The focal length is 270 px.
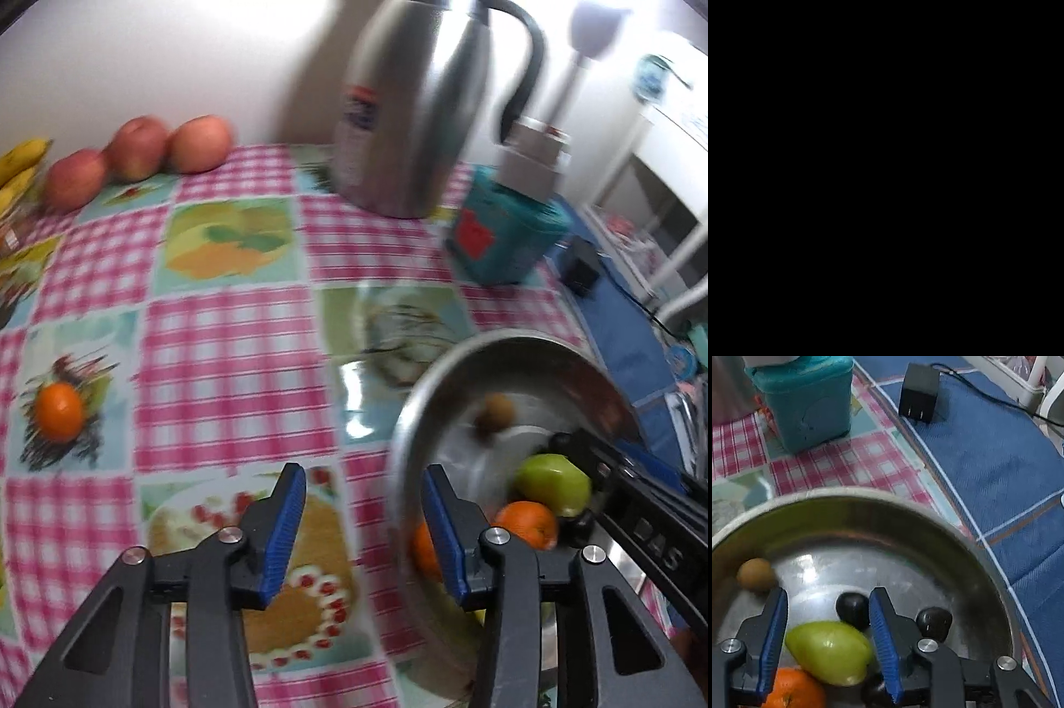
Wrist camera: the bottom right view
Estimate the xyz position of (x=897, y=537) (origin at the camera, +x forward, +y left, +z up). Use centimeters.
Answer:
(19.4, -0.7, -0.4)

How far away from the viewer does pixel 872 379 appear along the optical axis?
308 millimetres

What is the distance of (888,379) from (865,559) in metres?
0.25

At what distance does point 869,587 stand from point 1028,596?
13.4cm

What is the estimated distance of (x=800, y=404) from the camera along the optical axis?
0.19m

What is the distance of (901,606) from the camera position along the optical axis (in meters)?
0.19

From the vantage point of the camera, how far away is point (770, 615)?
0.292 ft

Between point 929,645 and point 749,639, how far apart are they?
5.9 cm

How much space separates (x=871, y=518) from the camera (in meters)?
0.19

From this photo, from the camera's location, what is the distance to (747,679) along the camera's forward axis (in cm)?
6.1

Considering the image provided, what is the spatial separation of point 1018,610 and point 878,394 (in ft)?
0.88

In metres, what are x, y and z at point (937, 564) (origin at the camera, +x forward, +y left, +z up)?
(0.190, -0.036, -0.023)

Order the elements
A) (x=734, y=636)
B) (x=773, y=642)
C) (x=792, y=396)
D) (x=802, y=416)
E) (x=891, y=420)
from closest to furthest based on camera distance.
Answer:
1. (x=773, y=642)
2. (x=734, y=636)
3. (x=792, y=396)
4. (x=802, y=416)
5. (x=891, y=420)

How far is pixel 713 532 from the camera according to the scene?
0.628ft

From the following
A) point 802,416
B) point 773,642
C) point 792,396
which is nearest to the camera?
point 773,642

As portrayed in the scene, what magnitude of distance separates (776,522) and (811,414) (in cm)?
9.8

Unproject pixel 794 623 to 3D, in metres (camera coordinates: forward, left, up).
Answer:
(0.172, 0.062, -0.064)

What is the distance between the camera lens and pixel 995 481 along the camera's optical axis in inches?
9.90

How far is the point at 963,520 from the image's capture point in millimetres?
226

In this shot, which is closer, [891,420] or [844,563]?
[844,563]

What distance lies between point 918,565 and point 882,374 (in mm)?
261

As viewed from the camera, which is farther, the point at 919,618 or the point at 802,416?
the point at 802,416
